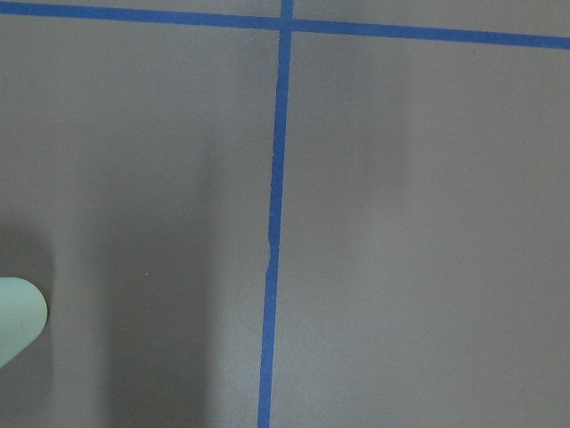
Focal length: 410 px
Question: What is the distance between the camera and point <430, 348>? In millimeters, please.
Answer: 351 mm

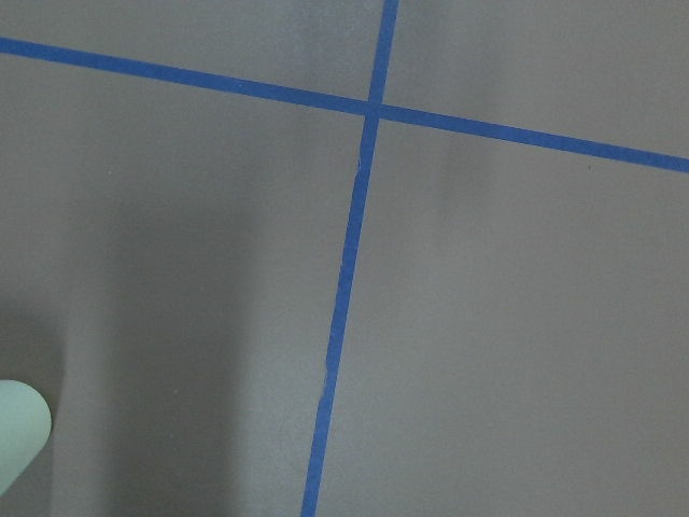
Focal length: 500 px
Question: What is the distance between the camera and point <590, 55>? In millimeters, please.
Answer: 353 mm

